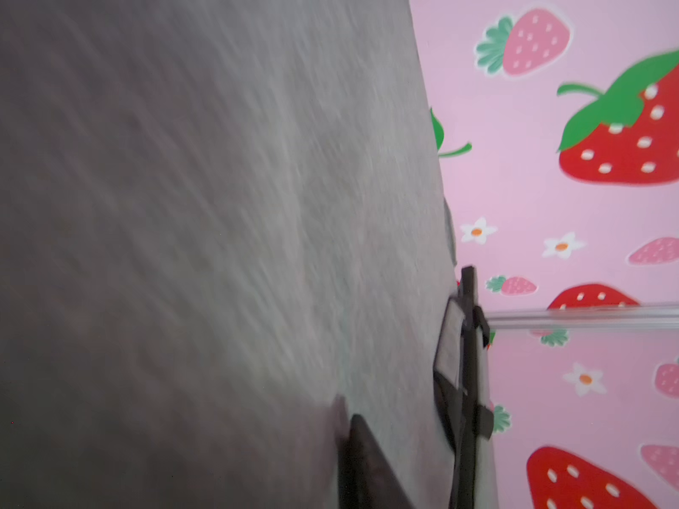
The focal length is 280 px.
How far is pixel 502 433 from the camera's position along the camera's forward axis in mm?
600

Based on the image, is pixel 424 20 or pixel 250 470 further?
pixel 424 20

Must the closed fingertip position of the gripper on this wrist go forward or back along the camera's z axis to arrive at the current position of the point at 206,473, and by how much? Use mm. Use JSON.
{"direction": "back", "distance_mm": 44}

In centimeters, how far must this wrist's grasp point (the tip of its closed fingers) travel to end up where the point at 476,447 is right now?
35.4

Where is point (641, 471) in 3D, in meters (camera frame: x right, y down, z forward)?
(0.488, 0.329, 0.499)

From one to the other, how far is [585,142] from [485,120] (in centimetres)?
14.0

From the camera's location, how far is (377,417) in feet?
0.359

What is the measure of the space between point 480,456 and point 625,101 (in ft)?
1.490

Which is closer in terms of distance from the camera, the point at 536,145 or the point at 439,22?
the point at 439,22

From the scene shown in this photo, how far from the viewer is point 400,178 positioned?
0.569 ft

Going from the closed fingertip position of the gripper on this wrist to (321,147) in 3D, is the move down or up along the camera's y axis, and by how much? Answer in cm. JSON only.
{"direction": "up", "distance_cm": 8.5}

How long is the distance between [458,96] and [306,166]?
1.402 ft

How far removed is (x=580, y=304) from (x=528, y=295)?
0.101 metres

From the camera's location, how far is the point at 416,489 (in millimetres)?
139

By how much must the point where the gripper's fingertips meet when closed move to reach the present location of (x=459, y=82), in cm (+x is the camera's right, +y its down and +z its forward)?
(17.1, -27.3, 31.9)

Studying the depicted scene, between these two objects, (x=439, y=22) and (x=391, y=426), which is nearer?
(x=391, y=426)

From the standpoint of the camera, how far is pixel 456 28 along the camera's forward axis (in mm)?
372

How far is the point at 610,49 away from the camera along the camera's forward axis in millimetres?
369

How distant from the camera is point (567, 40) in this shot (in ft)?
1.208

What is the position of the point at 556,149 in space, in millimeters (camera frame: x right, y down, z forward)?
(316, -144, 456)

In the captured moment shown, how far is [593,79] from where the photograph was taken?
39.1 cm

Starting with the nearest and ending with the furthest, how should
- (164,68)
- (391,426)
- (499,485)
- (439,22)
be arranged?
(164,68) → (391,426) → (439,22) → (499,485)

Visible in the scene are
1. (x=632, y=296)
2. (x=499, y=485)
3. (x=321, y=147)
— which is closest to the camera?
(x=321, y=147)

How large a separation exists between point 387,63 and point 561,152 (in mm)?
414

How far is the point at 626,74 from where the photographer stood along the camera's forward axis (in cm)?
38.3

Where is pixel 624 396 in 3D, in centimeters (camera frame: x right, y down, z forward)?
(52.2, 24.6, 56.8)

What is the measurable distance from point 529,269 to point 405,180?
1.853 feet
